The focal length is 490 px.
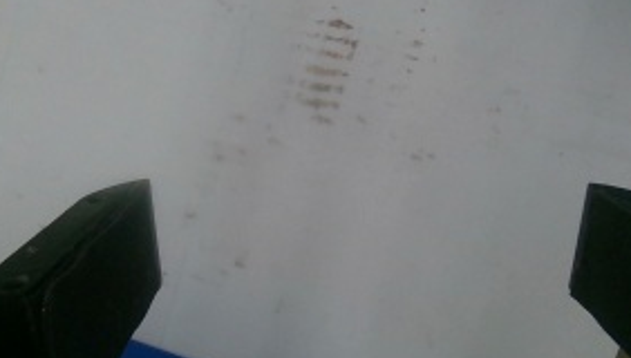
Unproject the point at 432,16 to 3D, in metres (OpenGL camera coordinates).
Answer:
(0.079, 0.109, -0.323)

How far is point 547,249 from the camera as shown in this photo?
1.044ft

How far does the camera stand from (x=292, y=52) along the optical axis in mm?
337

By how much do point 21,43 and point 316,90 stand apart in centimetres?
23.0

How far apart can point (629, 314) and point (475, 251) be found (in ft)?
0.83

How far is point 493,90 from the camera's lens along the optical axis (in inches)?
12.60

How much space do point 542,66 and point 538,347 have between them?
18.6cm

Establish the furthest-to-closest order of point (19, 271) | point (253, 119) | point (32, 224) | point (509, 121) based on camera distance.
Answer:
point (32, 224) > point (253, 119) > point (509, 121) > point (19, 271)

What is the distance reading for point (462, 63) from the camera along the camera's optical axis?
32.2cm

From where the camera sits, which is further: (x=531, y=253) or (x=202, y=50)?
(x=202, y=50)

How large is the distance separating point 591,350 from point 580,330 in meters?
0.01

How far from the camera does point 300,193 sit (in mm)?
339

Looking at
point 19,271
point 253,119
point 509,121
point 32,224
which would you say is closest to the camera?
point 19,271

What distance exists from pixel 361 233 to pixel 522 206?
0.11 metres

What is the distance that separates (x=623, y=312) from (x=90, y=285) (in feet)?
0.28

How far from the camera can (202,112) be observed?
347 millimetres

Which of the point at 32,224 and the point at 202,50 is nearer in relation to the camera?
the point at 202,50

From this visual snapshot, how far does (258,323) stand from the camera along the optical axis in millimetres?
346

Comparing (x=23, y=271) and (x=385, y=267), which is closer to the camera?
(x=23, y=271)

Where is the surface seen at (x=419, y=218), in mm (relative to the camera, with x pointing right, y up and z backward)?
(70, -26, -329)

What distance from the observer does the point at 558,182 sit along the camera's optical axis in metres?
0.32

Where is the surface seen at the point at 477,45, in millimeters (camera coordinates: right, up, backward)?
(108, 88, -320)

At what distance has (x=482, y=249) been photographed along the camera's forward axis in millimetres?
324
